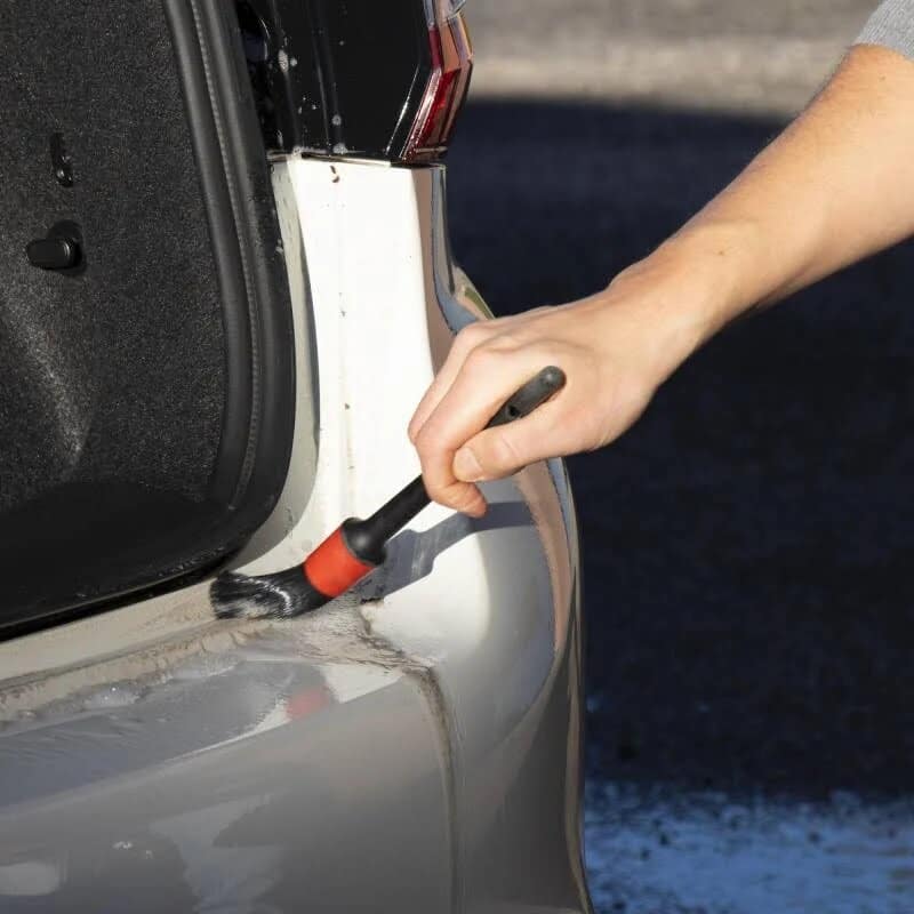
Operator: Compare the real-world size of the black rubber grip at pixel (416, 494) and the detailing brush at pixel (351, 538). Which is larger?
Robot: the detailing brush
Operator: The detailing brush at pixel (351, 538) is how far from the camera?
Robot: 1.34 m
